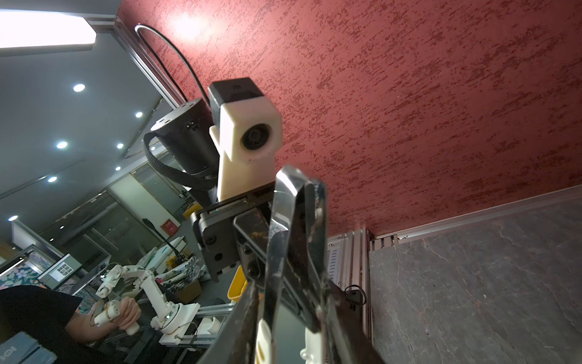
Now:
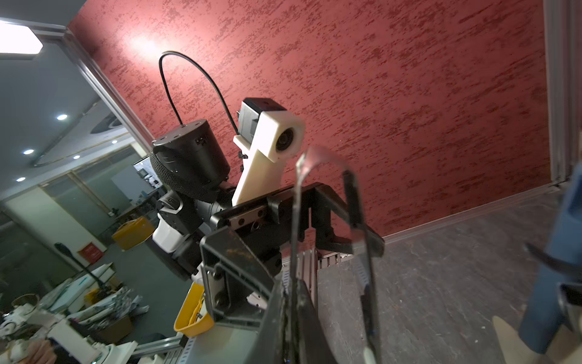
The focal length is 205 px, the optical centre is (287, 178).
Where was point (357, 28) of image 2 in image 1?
out of view
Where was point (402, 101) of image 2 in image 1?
[494, 26]
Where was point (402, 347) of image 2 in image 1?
[488, 354]
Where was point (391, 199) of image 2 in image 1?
[469, 168]
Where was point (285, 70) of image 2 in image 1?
[326, 15]
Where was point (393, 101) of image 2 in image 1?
[478, 30]
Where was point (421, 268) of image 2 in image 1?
[518, 256]
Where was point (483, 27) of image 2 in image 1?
out of view
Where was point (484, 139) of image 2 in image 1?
out of view
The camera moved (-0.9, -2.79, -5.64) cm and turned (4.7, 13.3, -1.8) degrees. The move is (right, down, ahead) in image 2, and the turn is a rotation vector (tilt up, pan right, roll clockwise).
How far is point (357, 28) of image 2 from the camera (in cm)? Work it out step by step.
Same point in image 1: out of view, so can't triangulate
Depth by eye ≈ 47.3 cm
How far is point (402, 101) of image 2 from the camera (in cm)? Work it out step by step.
Same point in image 1: (494, 26)
Lens distortion: small, but non-square pixels can throw off triangulation
Depth by eye ≈ 52.5 cm
